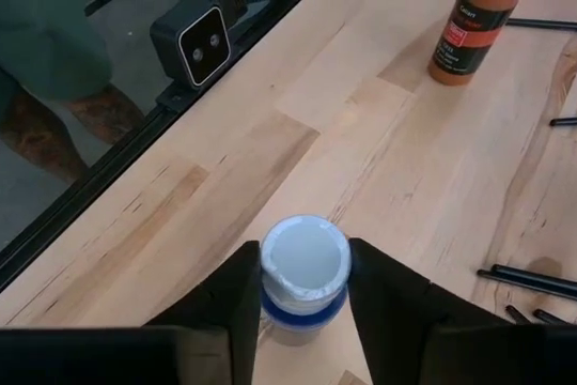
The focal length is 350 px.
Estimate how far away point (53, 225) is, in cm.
20.8
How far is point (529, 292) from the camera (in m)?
0.192
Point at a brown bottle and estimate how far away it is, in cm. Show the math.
Location: (478, 19)
Edge pixels: (447, 23), (490, 48)
Apparent size = √((490 − 447)² + (48 − 23)²) = 50 px
Physical size ≈ 3.3 cm
Depth = focal length × physical size ÷ apparent size = 350 × 3.3 ÷ 50 = 23.1 cm
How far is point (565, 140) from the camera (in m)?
0.240
